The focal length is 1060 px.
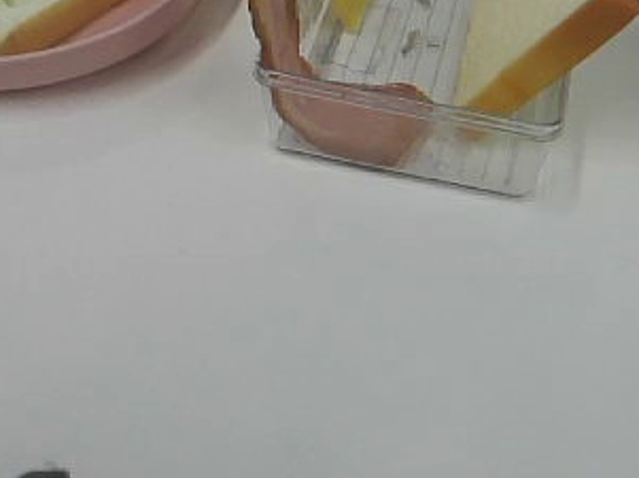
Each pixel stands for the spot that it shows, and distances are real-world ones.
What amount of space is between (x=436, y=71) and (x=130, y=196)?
0.528ft

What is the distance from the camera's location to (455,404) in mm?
398

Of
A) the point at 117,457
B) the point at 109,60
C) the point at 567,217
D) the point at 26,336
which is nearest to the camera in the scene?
the point at 117,457

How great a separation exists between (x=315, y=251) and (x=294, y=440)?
0.293ft

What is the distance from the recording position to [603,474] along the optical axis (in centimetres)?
37.9

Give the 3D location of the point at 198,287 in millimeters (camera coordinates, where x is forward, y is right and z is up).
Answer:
(433, -48, -20)

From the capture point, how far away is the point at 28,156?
1.564ft

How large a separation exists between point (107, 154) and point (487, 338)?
187 mm

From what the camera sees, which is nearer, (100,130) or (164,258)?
(164,258)

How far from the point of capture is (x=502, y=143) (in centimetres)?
45.7

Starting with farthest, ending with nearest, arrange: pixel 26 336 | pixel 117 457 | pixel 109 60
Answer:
1. pixel 109 60
2. pixel 26 336
3. pixel 117 457

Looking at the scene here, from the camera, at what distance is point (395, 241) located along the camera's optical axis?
0.449 metres

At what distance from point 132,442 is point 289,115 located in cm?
15.9

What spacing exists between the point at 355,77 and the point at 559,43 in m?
0.115

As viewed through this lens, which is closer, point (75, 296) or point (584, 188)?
point (75, 296)

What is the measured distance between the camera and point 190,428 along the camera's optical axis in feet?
1.283

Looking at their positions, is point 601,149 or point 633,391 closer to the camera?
point 633,391

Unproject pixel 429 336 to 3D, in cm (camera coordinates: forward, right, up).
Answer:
(41.7, 4.4, -3.9)

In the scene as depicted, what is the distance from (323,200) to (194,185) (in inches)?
2.21

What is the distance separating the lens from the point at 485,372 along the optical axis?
0.407 m

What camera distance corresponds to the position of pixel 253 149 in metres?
0.482

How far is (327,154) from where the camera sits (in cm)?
47.8

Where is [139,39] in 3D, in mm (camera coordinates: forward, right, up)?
(499, -81, 91)
